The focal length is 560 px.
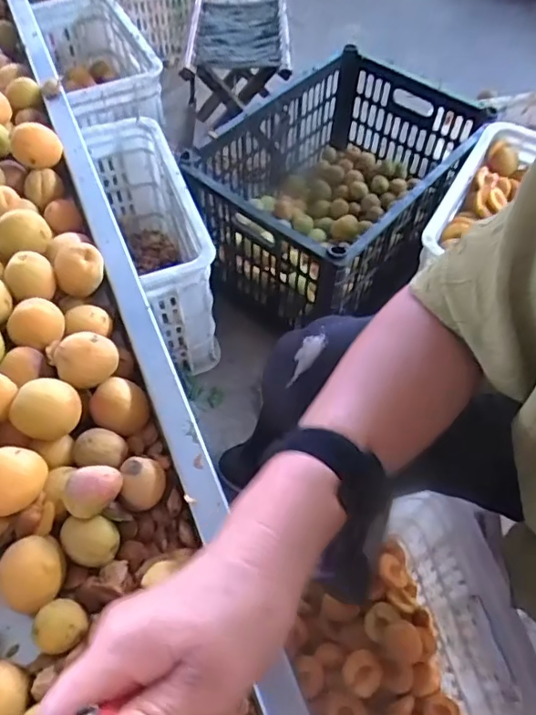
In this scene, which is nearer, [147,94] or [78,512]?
[78,512]

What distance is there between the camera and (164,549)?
1.413 ft

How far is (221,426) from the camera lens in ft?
3.08

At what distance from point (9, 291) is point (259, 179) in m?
0.78

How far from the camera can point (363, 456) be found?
30.5 centimetres

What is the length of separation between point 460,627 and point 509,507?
21.5cm

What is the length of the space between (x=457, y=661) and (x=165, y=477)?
0.46 meters

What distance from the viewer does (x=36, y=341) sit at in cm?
48.6

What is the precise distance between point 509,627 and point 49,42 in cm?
137.3

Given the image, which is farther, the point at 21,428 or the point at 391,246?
the point at 391,246

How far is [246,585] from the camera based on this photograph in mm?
249

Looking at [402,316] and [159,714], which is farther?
[402,316]

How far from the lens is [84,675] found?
0.22m

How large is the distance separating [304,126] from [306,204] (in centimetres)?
15.7

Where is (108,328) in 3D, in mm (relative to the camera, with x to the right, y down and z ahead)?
(-145, -26, 510)

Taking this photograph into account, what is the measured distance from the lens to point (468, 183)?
0.96 meters

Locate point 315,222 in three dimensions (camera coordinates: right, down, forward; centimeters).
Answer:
(9.8, -27.5, 114.9)

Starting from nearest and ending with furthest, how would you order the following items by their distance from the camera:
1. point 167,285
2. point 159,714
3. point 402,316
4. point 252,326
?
point 159,714 < point 402,316 < point 167,285 < point 252,326

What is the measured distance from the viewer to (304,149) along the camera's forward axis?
122.2 centimetres

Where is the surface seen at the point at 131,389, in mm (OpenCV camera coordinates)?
(-116, 28, 480)

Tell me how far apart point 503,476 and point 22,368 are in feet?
1.38

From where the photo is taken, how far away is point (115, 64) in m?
1.27

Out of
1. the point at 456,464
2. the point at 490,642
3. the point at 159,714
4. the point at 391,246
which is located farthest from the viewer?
the point at 391,246
